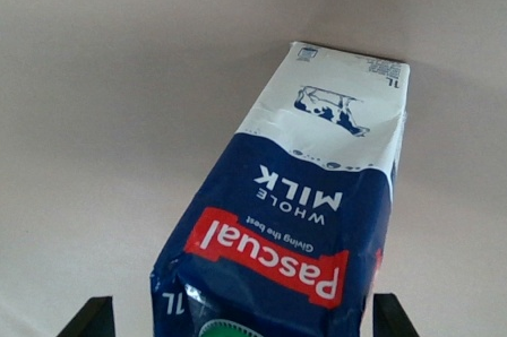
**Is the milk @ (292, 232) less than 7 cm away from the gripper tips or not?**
Yes.

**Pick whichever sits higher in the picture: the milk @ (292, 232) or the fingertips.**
The milk @ (292, 232).

